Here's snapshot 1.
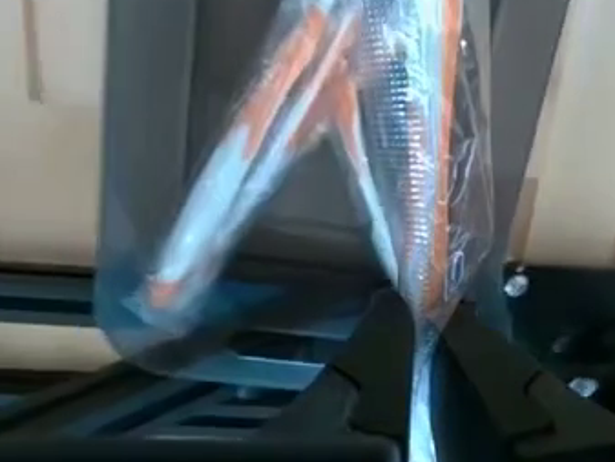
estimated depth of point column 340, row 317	9.4in.
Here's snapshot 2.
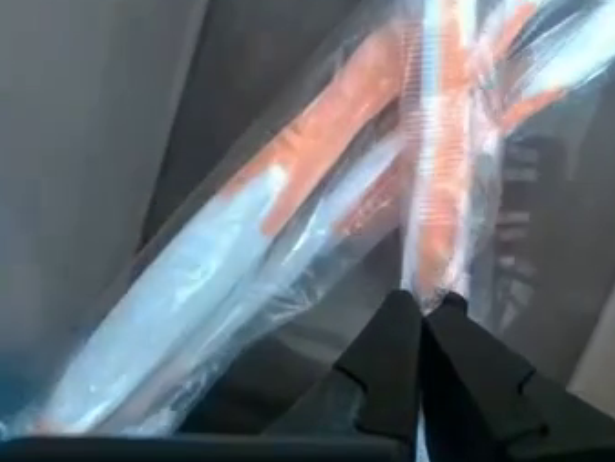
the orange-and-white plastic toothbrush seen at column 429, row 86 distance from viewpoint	4.3in.
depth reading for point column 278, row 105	5.7in.
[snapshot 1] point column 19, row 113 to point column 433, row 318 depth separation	6.4in.
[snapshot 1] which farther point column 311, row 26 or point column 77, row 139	Point column 77, row 139.
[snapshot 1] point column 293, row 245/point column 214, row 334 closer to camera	Point column 214, row 334.
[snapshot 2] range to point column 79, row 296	6.4in.
